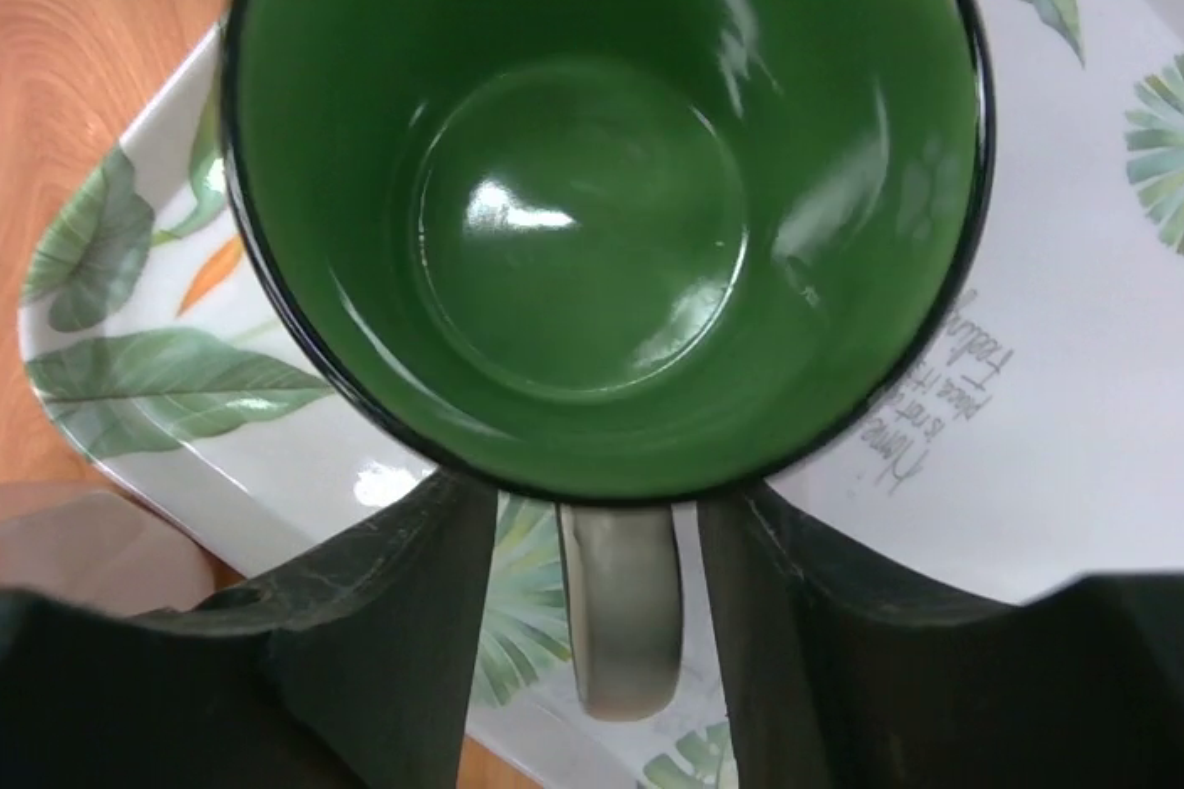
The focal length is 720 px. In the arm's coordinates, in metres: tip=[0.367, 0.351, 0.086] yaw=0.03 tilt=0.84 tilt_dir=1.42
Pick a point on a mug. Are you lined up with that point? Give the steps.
Mug: pixel (607, 195)
Going straight down, the gripper lands at: (574, 468)
Error right in the image ~ 0.011 m
Error up in the image ~ 0.059 m
Image right, in the arm's axes = (cos(yaw), sin(yaw)) = (cos(0.03), sin(0.03)) = (1.000, 0.030)
Image up, in the arm's axes = (-sin(yaw), cos(yaw)) = (-0.030, 1.000)
Move = error right * image right + error up * image up = 0.011 * (1.000, 0.030) + 0.059 * (-0.030, 1.000) = (0.009, 0.059) m
New position = tip + move = (0.367, 0.351) + (0.009, 0.059) = (0.376, 0.410) m
Distance to move = sqrt(0.009**2 + 0.059**2) = 0.060 m
Lined up (within 0.02 m)? 0.060 >= 0.02, so no
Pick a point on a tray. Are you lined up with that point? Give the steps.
Tray: pixel (1094, 439)
Going straight down, the gripper lands at: (574, 468)
Error right in the image ~ 0.174 m
Error up in the image ~ -0.007 m (as if seen from straight overhead; perspective puts the point's pixel above the landing spot)
Image right, in the arm's axes = (cos(yaw), sin(yaw)) = (cos(0.03), sin(0.03)) = (1.000, 0.030)
Image up, in the arm's axes = (-sin(yaw), cos(yaw)) = (-0.030, 1.000)
Move = error right * image right + error up * image up = 0.174 * (1.000, 0.030) + (-0.007) * (-0.030, 1.000) = (0.174, -0.002) m
New position = tip + move = (0.367, 0.351) + (0.174, -0.002) = (0.541, 0.349) m
Distance to move = sqrt(0.174**2 + (-0.002)**2) = 0.174 m
Lined up (within 0.02 m)? 0.174 >= 0.02, so no
